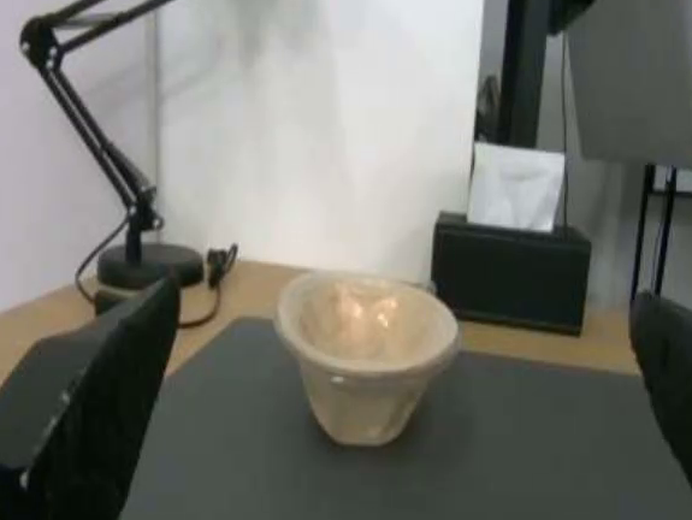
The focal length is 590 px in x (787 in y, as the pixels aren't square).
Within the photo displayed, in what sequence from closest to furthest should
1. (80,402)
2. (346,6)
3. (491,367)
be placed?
(80,402), (491,367), (346,6)

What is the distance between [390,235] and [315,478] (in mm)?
548

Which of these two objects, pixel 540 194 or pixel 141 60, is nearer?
pixel 540 194

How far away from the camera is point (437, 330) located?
50.6 centimetres

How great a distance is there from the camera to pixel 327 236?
96.1 centimetres

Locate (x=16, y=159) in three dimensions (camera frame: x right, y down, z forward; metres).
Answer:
(-0.574, -0.130, 1.032)

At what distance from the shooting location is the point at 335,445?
464mm

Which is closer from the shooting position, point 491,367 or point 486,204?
point 491,367

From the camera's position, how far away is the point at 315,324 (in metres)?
0.535

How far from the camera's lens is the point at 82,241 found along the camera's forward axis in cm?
102.5

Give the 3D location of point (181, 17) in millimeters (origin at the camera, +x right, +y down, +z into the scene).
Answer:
(-270, -296, 980)

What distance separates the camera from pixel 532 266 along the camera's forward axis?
0.743 meters

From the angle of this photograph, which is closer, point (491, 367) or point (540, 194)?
point (491, 367)

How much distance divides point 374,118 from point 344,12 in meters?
0.130

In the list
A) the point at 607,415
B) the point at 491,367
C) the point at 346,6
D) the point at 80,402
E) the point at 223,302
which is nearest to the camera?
the point at 80,402

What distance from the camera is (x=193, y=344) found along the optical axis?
63.5 cm

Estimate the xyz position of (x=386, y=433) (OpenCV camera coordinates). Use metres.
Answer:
(0.032, 0.102, 0.451)

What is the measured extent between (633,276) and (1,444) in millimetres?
2955

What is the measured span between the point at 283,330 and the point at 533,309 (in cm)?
41.4

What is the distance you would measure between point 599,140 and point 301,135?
4.751 feet

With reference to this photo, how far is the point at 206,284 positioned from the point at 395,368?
0.504 meters

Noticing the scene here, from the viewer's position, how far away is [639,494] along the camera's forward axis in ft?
1.376

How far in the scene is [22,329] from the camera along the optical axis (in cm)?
64.2
